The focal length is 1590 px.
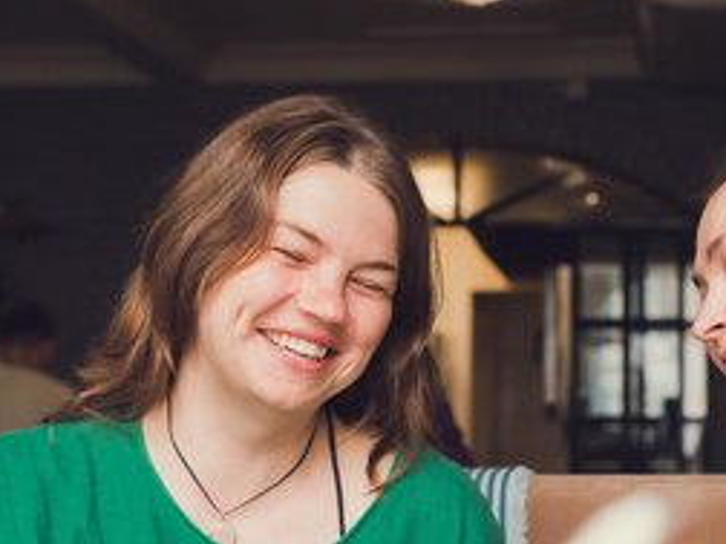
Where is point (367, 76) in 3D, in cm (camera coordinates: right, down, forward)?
(3, -102, 839)

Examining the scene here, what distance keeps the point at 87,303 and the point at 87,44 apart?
136cm

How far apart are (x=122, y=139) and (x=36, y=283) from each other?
884mm

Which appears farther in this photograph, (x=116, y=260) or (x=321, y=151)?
(x=116, y=260)

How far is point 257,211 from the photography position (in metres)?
1.59

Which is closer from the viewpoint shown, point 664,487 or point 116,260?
point 664,487

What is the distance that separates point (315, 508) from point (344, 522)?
38 millimetres

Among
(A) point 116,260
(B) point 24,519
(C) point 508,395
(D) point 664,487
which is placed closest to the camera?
(B) point 24,519

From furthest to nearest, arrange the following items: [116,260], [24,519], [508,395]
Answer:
[508,395] → [116,260] → [24,519]

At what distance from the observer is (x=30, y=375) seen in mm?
5669

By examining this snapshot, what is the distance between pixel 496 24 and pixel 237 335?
639 cm

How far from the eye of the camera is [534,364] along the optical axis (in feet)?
50.2

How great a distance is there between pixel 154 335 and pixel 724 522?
795 millimetres

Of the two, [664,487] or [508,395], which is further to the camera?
[508,395]

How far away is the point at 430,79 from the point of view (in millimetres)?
8342

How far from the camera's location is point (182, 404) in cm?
173

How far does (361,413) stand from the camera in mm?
1802

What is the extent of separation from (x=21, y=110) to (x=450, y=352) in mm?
3247

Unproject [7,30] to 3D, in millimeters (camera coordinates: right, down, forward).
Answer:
(-1735, -1189, 8111)

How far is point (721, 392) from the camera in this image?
8290 millimetres

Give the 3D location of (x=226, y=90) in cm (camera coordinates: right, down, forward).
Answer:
(-71, -95, 851)

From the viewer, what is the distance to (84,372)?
1.79 metres

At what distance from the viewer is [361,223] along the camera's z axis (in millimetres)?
1586
